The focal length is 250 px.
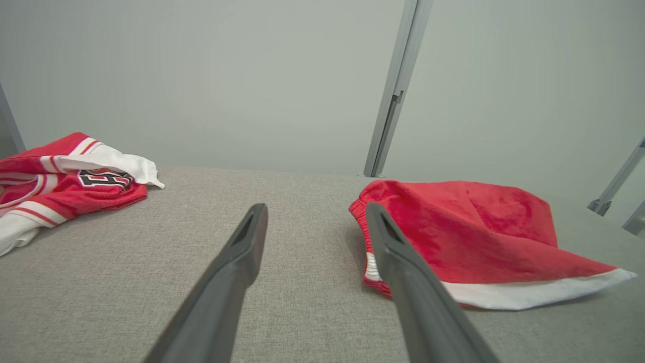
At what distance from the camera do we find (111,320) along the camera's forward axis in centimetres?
18.3

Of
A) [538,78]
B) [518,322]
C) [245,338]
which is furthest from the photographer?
[538,78]

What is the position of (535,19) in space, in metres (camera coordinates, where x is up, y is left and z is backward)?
(0.475, -0.578, -0.638)

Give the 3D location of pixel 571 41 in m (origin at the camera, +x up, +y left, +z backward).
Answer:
(0.443, -0.719, -0.673)

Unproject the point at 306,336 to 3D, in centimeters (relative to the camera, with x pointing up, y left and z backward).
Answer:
(-11.2, 1.3, -19.4)

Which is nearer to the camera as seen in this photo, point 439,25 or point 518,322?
point 518,322

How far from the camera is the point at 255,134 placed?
703 millimetres

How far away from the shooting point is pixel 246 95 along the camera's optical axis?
648 mm

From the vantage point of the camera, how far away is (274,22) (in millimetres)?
577

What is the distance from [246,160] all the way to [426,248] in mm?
609

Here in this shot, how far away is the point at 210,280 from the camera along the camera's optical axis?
6.8cm

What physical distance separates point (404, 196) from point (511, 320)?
0.153 metres

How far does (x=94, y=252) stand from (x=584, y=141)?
1335 mm

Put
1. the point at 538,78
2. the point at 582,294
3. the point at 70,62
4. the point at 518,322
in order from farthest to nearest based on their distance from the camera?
the point at 538,78 → the point at 70,62 → the point at 582,294 → the point at 518,322

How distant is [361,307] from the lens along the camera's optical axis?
0.221 m

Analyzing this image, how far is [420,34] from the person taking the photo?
632mm

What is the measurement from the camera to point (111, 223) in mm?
273

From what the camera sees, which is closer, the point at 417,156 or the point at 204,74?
the point at 204,74

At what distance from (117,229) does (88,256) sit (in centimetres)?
4.1

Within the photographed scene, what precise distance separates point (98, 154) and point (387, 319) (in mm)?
400

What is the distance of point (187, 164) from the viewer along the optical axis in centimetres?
71.5

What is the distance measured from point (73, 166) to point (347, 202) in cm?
34.6

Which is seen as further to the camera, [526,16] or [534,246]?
[526,16]
